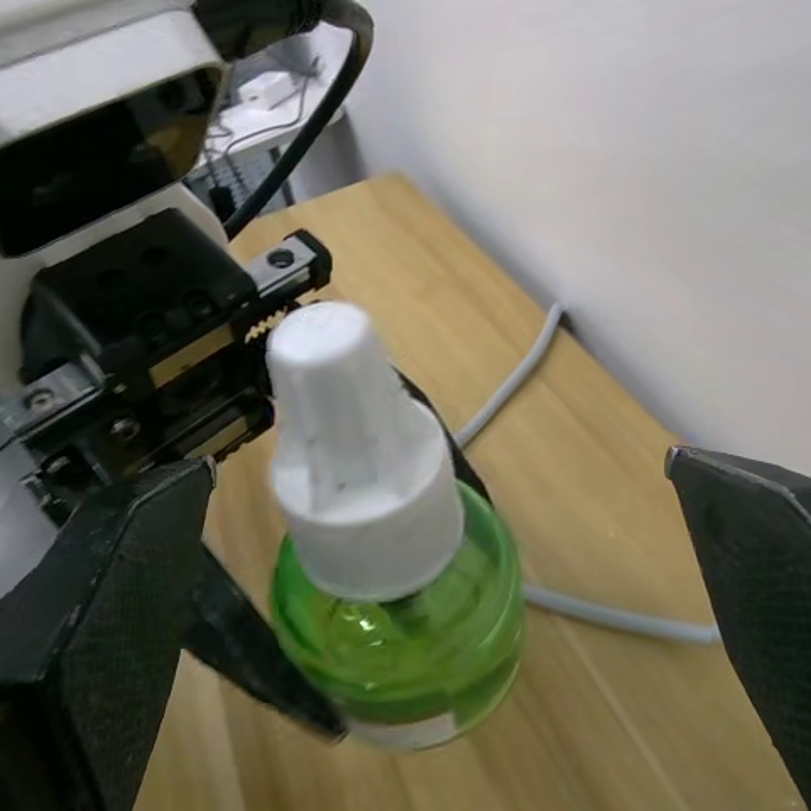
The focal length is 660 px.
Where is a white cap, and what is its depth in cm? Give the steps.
Pixel: (365, 489)
Endpoints: (308, 306), (404, 595)
Apparent span = √((404 - 308)² + (595 - 306)²) = 305 px
Actual span ≈ 5.0 cm
Distance from the camera = focal length · actual span / apparent span = 660 · 5.0 / 305 = 10.8 cm
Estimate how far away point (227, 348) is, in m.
0.14
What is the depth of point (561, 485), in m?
0.34
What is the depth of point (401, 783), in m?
0.26
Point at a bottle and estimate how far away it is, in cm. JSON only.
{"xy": [396, 595], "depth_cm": 11.2}
